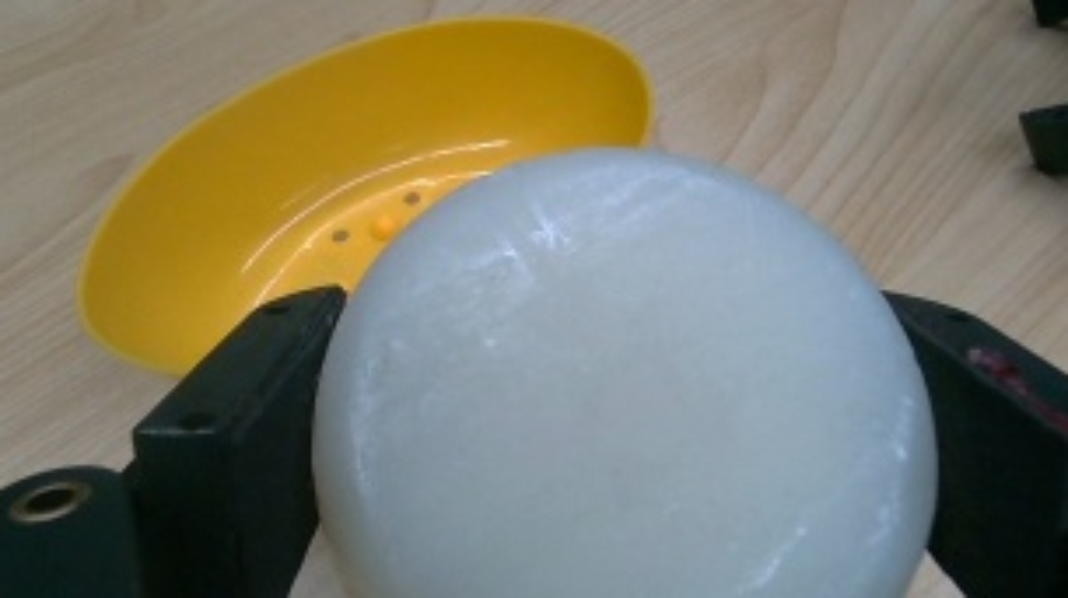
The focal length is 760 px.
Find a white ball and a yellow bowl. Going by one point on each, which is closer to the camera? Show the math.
White ball: pixel (621, 421), depth ≈ 7.1 cm
Yellow bowl: pixel (365, 159), depth ≈ 18.9 cm
Compare the depths: 7.1 < 18.9
Closer: white ball
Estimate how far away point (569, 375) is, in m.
0.072
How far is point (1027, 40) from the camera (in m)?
0.271
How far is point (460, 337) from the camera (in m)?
0.074
